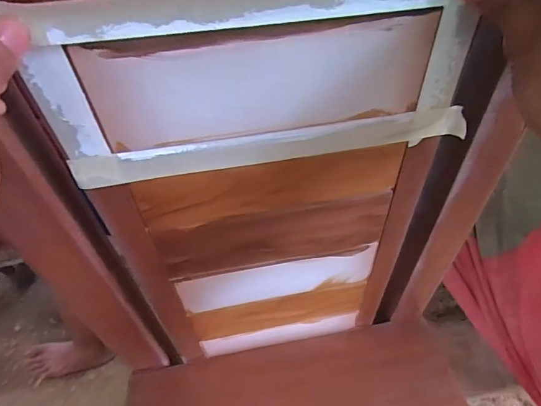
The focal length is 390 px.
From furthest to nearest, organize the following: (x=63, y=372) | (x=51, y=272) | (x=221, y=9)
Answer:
1. (x=63, y=372)
2. (x=51, y=272)
3. (x=221, y=9)

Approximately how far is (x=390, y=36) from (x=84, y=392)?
1.14 meters

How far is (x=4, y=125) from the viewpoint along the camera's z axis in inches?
9.28

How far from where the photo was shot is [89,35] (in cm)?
19.0

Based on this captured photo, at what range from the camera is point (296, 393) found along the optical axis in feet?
1.75

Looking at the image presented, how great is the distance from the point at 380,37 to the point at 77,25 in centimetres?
15.8

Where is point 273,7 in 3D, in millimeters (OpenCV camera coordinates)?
(2, -99, 199)

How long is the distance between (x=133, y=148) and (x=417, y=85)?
18.7cm

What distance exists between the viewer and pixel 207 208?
31.1 centimetres

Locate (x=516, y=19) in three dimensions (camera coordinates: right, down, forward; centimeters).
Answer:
(12.1, -9.0, 18.7)

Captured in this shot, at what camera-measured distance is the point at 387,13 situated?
8.33 inches

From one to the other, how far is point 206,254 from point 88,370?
0.91m

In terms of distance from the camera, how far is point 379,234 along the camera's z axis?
1.232ft

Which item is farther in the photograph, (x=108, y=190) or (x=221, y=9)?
(x=108, y=190)

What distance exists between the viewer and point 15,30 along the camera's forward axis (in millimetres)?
178

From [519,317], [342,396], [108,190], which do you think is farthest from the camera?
[519,317]

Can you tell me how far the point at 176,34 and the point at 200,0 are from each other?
20mm

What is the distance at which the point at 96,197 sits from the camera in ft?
0.91

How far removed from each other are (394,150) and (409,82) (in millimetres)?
60

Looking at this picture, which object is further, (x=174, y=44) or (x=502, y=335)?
(x=502, y=335)

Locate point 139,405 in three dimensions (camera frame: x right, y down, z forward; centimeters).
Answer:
(-16.2, 25.1, 49.3)

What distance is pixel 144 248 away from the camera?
12.95 inches

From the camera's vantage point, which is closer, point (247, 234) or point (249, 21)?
point (249, 21)
